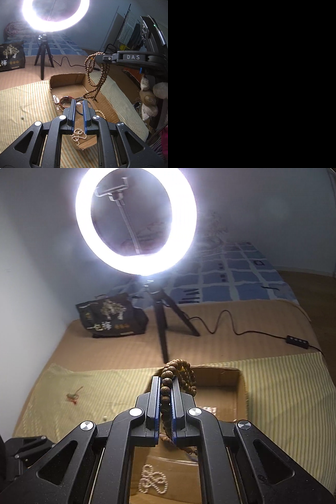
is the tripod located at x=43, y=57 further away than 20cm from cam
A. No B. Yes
B

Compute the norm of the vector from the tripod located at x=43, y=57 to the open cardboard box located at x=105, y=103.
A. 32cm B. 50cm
A

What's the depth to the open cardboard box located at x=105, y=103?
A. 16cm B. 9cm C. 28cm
C

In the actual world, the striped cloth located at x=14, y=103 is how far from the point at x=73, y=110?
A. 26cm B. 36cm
A

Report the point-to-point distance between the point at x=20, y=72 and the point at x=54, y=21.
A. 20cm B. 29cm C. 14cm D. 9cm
B

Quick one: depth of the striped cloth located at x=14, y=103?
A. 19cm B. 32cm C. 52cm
A

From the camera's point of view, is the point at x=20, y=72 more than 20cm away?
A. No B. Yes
B

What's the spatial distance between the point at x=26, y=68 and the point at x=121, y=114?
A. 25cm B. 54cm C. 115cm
B

